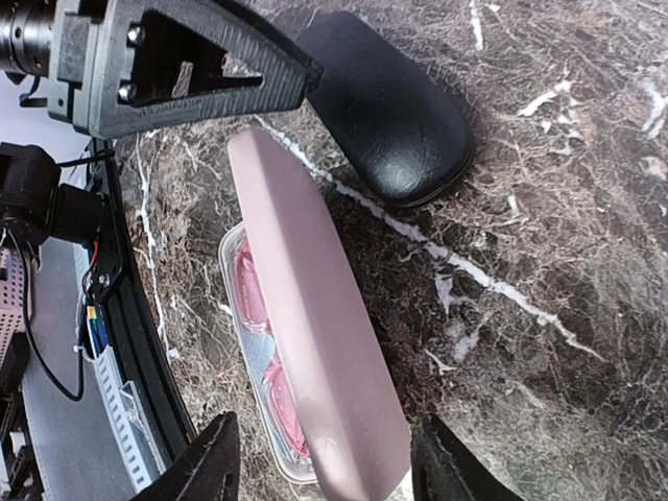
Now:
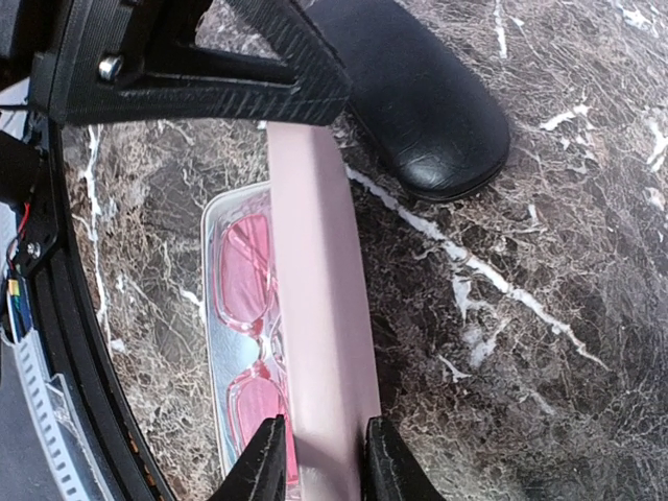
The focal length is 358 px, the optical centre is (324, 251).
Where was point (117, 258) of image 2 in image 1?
[170, 281]
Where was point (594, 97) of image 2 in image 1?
[577, 70]
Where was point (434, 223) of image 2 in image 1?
[417, 227]
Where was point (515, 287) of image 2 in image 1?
[496, 280]
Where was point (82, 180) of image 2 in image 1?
[139, 217]
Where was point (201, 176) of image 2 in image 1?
[228, 206]
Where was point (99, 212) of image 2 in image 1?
[154, 244]
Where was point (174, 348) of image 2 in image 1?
[216, 352]
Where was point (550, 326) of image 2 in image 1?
[535, 317]
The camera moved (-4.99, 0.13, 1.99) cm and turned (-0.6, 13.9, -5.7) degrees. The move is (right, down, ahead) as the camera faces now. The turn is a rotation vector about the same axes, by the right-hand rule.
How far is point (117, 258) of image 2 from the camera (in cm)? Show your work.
Same point in image 1: (170, 281)
Lens distortion: too large to triangulate
Depth ≈ 22.1 cm
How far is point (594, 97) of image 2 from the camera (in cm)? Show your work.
Same point in image 1: (577, 70)
Lens distortion: too large to triangulate
Depth ≈ 15.9 cm
